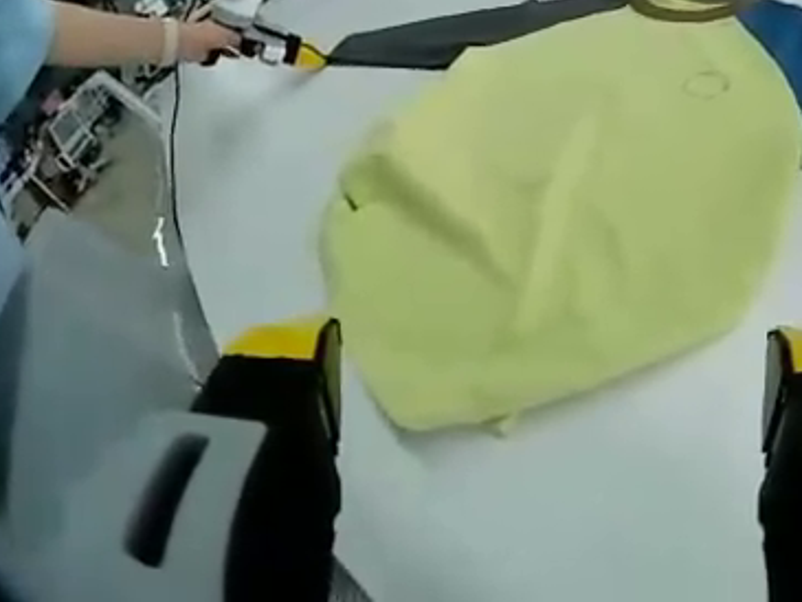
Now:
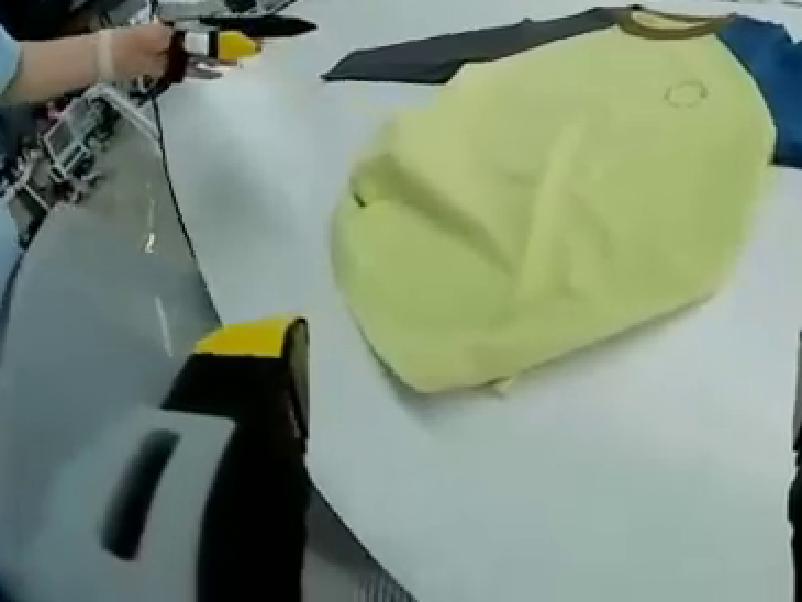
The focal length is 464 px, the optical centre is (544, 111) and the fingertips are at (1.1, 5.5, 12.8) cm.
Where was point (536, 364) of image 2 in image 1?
[541, 402]
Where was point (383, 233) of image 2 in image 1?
[374, 242]
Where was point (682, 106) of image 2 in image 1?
[701, 99]
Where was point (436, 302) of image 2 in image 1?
[430, 324]
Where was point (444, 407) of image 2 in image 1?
[440, 447]
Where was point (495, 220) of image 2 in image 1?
[497, 229]
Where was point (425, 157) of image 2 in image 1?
[422, 153]
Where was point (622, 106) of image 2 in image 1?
[636, 98]
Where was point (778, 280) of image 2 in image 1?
out of view
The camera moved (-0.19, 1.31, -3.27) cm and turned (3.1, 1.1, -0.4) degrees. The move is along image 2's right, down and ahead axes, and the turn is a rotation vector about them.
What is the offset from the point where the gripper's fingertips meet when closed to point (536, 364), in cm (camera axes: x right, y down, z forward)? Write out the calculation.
Same point in image 1: (541, 402)
Lens distortion: too large to triangulate
Estimated depth: about 19.8 cm
Right of the camera: about -0.4 cm
Down from the camera: about 12.0 cm
From the fingertips = (right, down, depth) - fingertips = (-0.4, 12.0, 19.8) - (1.1, 5.5, 12.8) = (-1.5, 6.5, 7.0) cm
Between the fingers? no
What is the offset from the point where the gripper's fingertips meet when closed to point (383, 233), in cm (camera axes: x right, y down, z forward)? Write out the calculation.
Same point in image 1: (374, 242)
Lens distortion: noticeable, but triangulation still works here
Corrected for the turn = (374, 242) rotated by (-3.1, -1.1, 0.4) degrees = (360, 269)
Parallax in y = 269 - 233 = 36 px
Pixels from centre = 269 - 111 = 158 px
Depth = (focal length * move down - pixels from centre * move ahead) / parallax = (464 * 1.31 - 158 * (-3.27)) / 36 = (607.84 - (-516.66)) / 36 = 1124.5 / 36 = 31.2 cm
Right of the camera: about -11.5 cm
Down from the camera: about 8.8 cm
From the fingertips = (right, down, depth) - fingertips = (-11.5, 8.8, 31.2) - (1.1, 5.5, 12.8) = (-12.6, 3.3, 18.4) cm
Between the fingers? no
